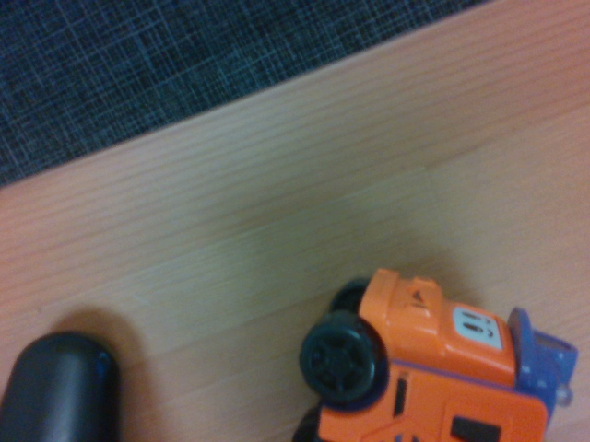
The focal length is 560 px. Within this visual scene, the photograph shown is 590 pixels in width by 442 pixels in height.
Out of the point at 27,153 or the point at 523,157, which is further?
the point at 27,153

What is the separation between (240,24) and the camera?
21.96 inches

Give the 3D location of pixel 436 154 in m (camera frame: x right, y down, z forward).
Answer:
(0.045, -0.020, 0.180)

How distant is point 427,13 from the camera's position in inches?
22.05

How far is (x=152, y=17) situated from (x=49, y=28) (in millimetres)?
102

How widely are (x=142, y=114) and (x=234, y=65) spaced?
4.20 inches

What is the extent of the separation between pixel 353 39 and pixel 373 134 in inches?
16.24

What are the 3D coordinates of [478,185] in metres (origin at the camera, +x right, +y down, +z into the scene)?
(0.059, -0.010, 0.182)

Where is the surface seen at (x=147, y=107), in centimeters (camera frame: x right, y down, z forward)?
(-15.2, -11.1, 57.2)

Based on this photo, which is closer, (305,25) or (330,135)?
(330,135)

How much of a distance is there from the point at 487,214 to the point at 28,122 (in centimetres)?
52.0

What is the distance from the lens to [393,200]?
18.3cm

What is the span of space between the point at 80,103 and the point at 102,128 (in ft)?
0.105

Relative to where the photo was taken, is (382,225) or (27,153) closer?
(382,225)

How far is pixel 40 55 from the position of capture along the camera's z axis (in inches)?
22.02

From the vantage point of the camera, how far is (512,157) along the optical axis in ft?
0.593

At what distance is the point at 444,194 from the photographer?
0.182m

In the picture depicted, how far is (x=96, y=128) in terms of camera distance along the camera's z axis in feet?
1.885

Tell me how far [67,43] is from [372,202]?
48.0cm

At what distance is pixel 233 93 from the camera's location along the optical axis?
570mm

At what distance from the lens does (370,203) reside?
0.183m
